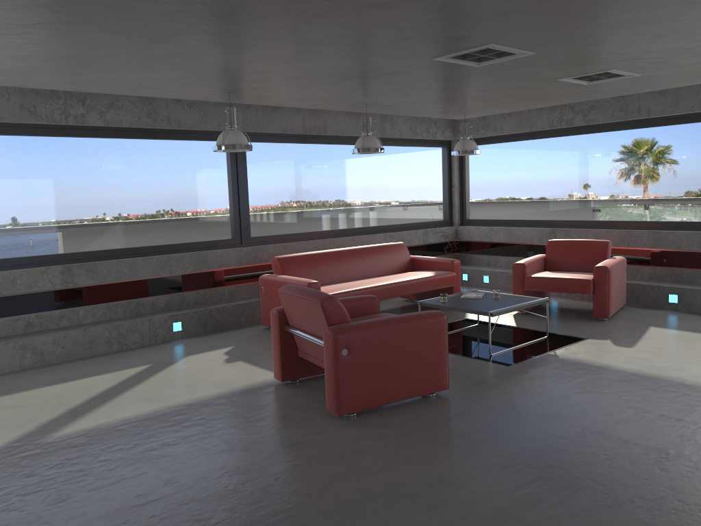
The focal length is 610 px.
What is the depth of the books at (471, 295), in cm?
679.9
